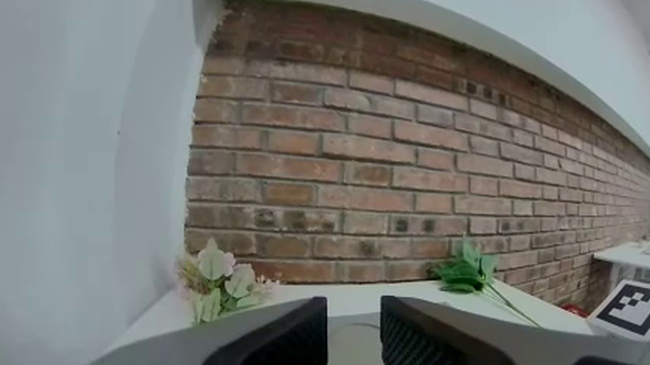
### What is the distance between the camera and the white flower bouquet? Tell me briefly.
Approximately 32.7 cm.

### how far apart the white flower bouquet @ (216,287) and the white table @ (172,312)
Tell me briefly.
Around 9.3 cm, point to point.

